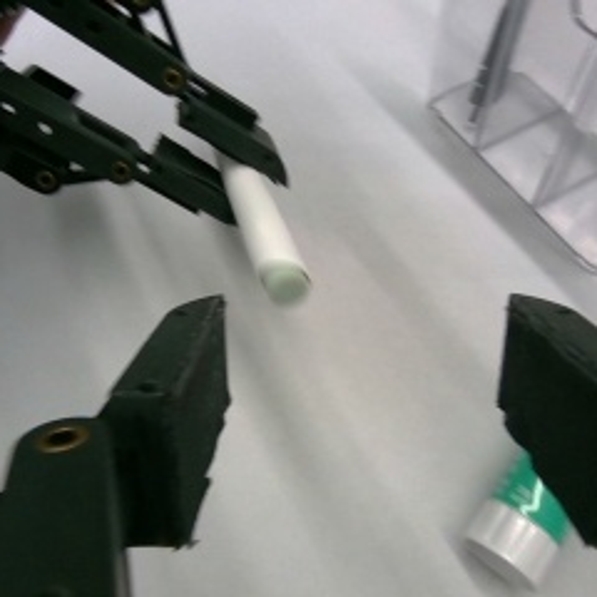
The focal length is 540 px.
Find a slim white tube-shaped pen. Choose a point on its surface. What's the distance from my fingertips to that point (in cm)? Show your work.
Where the fingertips would meet: at (360, 329), depth ≈ 11.2 cm
Slim white tube-shaped pen: at (272, 252), depth ≈ 15.3 cm
Ahead = object depth − fingertip depth = 15.3 − 11.2 = 4.1 cm
Right of the fingertips ≈ -2.2 cm
Down from the fingertips ≈ -1.9 cm
Total distance = √(ahead² + right² + down²) = √(4.1² + (-2.2)² + (-1.9)²) = 5.0 cm
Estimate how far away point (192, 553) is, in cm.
18.4
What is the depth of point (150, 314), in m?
0.230
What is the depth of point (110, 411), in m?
0.068
